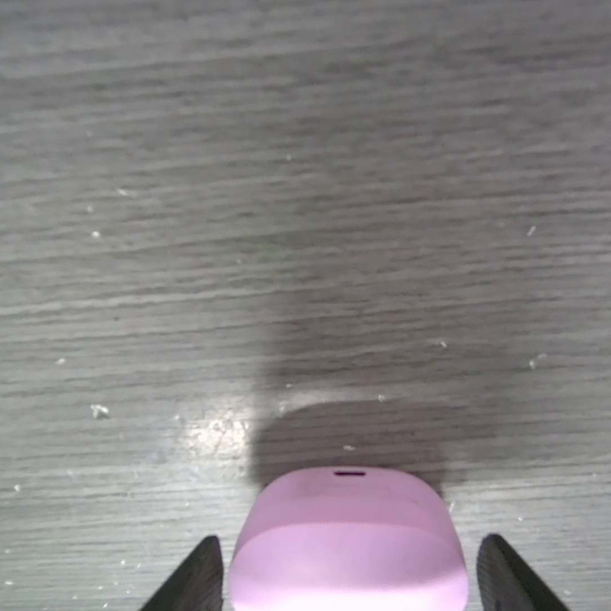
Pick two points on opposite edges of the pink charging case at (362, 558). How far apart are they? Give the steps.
Real size ≈ 5.4 cm
Edges: (233, 556), (464, 561)
Size in pixels = √((464 - 233)² + (561 - 556)²) = 231 px
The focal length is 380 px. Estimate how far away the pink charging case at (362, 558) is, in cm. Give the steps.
Distance = focal length × real size / size in pixels = 380 × 5.4 / 231 = 8.9 cm
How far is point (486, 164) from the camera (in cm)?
8.2
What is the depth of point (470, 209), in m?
0.09
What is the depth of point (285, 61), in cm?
7.6
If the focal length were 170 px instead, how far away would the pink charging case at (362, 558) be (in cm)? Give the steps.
Distance = focal length × real size / size in pixels = 170 × 5.4 / 231 = 4.0 cm
